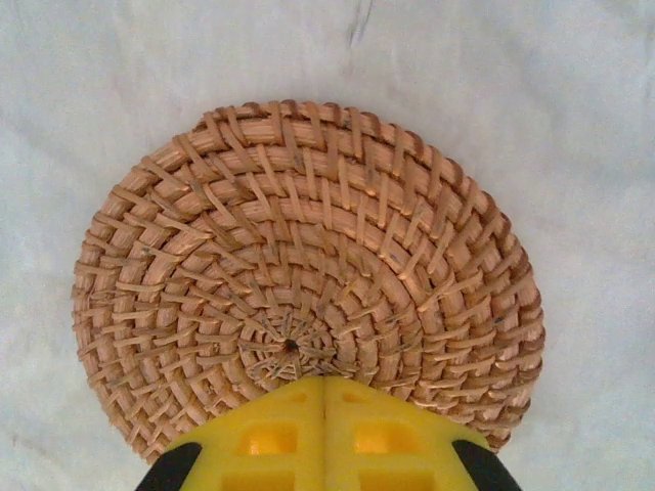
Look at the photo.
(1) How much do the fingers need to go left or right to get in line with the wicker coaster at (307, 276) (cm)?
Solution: Left 0.4 cm
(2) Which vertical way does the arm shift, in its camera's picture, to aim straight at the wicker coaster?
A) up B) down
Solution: A
